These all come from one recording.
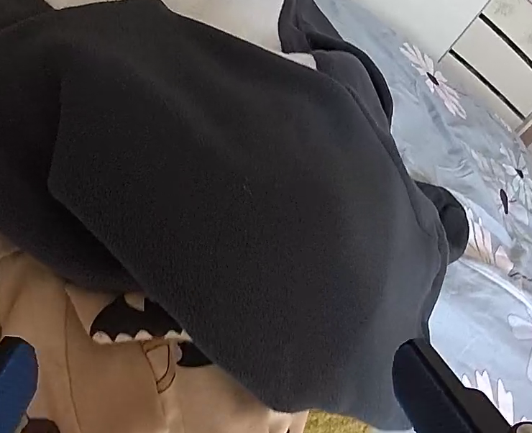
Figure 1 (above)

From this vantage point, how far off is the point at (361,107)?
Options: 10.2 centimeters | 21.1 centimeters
21.1 centimeters
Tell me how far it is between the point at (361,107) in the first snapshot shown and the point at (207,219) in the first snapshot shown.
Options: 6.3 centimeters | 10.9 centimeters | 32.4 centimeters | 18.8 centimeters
10.9 centimeters
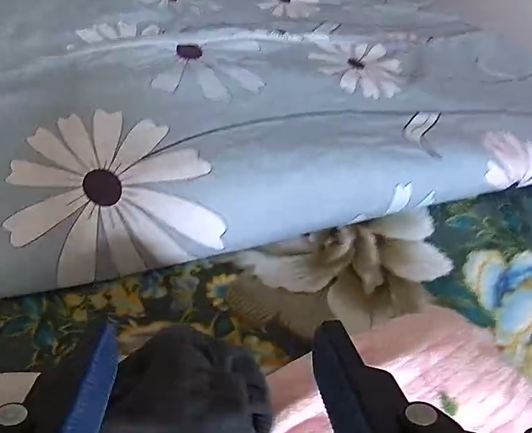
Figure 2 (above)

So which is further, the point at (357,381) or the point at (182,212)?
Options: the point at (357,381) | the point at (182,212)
the point at (182,212)
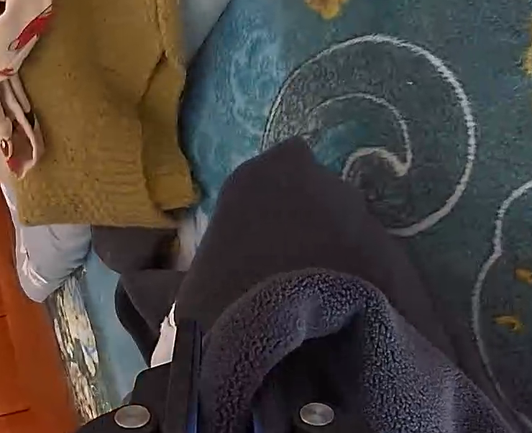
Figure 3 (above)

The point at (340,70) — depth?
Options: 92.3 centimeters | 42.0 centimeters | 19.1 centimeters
19.1 centimeters
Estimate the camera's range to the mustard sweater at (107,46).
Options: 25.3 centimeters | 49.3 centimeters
25.3 centimeters
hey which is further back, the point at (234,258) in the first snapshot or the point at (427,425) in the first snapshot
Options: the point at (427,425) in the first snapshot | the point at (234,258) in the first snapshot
the point at (234,258) in the first snapshot
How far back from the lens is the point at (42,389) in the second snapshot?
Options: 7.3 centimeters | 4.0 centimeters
7.3 centimeters
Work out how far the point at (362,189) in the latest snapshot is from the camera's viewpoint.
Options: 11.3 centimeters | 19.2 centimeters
19.2 centimeters
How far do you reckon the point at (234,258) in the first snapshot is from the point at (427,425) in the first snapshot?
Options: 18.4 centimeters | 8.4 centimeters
8.4 centimeters
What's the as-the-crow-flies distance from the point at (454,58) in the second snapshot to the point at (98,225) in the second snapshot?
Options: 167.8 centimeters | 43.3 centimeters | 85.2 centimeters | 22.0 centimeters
43.3 centimeters
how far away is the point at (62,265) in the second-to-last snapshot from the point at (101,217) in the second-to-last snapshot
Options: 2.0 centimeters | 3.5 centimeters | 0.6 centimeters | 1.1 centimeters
3.5 centimeters
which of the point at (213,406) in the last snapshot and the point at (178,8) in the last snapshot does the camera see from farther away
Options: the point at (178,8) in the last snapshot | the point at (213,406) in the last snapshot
the point at (178,8) in the last snapshot
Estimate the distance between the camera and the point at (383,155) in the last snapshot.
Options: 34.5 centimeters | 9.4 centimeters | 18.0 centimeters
18.0 centimeters
